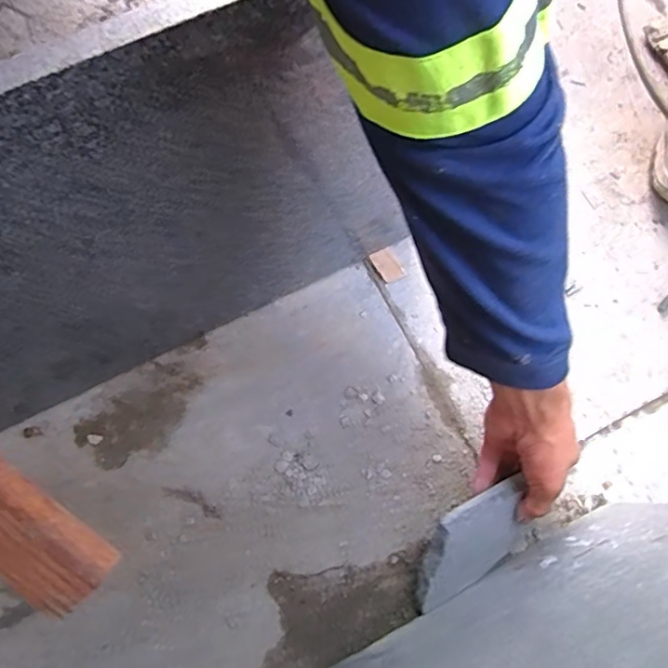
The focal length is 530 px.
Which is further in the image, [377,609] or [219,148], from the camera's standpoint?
[377,609]

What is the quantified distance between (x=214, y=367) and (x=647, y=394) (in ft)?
1.671

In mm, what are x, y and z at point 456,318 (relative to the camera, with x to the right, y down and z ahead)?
(83, -10, 360)

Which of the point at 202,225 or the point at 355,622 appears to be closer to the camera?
the point at 202,225

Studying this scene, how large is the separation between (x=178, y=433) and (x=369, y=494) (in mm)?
223

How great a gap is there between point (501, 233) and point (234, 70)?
17.4 cm

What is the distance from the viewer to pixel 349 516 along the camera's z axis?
1.856ft

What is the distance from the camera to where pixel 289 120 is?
355 mm

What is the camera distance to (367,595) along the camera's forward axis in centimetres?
54.3

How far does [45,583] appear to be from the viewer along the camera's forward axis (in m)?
0.229

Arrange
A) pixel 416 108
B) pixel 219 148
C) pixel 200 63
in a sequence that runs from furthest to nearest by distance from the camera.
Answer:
pixel 219 148
pixel 200 63
pixel 416 108

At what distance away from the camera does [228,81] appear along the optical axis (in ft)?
0.987

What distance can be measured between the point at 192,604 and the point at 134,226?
1.269ft

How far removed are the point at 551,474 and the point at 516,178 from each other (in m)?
0.291

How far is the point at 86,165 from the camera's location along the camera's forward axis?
304mm

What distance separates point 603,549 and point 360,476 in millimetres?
240

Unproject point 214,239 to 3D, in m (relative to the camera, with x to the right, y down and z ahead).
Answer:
(-0.100, -0.079, 0.442)

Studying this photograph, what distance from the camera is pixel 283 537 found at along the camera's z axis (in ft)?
1.829

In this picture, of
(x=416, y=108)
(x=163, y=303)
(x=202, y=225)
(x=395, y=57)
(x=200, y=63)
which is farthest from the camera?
(x=163, y=303)

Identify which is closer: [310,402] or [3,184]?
[3,184]

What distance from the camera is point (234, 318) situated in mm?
620

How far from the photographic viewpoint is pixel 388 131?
0.239 metres

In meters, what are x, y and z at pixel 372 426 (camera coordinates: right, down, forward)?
(0.043, 0.104, 0.595)
